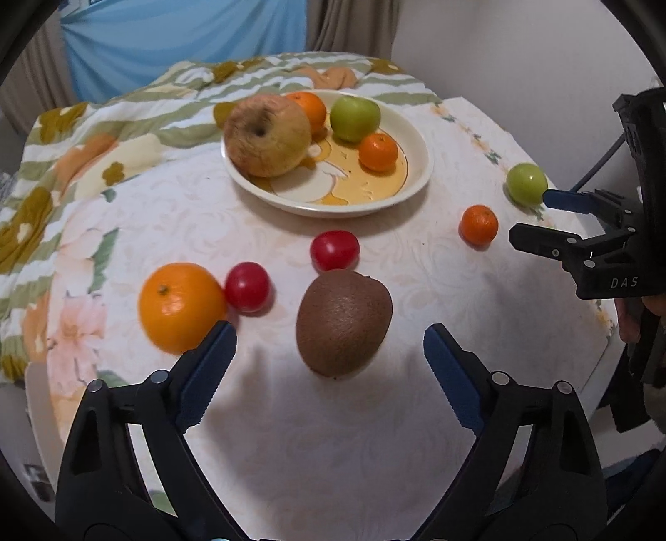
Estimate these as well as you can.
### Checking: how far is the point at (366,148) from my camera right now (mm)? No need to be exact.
214

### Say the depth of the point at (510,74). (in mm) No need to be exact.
546

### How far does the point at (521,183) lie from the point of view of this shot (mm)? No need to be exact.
219

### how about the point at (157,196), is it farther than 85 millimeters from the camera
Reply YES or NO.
YES

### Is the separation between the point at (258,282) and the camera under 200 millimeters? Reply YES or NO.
YES

